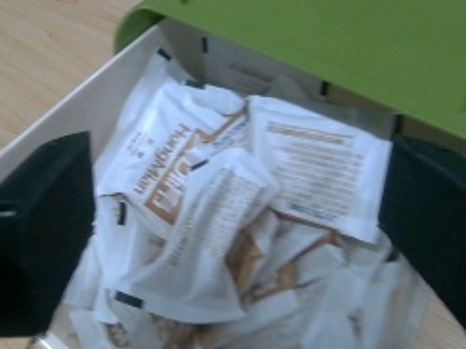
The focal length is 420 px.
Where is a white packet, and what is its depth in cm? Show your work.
Location: (323, 155)
Edge pixels: (296, 218), (328, 118)
Size in pixels = √((328 − 296)² + (218 − 118)²) = 105 px
True size ≈ 4.2 cm
Distance from the camera = focal length × true size ÷ size in pixels = 420 × 4.2 ÷ 105 = 16.8 cm
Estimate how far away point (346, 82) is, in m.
0.14
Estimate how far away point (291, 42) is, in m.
0.16
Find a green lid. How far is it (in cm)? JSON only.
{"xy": [405, 21], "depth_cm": 16.9}
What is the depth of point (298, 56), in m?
0.15
